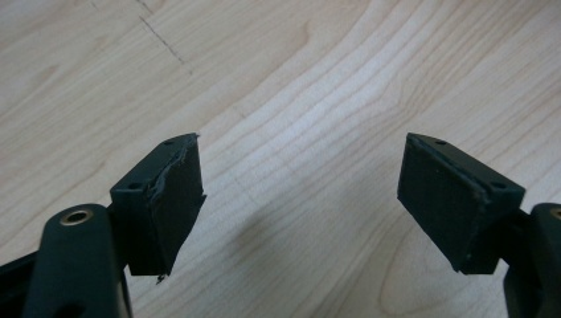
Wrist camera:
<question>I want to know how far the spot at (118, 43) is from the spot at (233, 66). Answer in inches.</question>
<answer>Around 3.4 inches</answer>
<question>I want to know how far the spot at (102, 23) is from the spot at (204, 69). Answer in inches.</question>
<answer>Around 3.8 inches</answer>
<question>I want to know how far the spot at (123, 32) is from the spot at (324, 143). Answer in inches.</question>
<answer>Around 6.2 inches</answer>
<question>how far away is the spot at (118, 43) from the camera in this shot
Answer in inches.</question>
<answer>Around 7.3 inches</answer>
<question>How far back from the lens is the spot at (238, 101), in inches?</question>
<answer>Around 5.9 inches</answer>
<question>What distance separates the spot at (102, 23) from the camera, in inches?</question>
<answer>Around 7.8 inches</answer>
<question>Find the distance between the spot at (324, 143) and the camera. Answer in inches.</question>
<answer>Around 5.1 inches</answer>
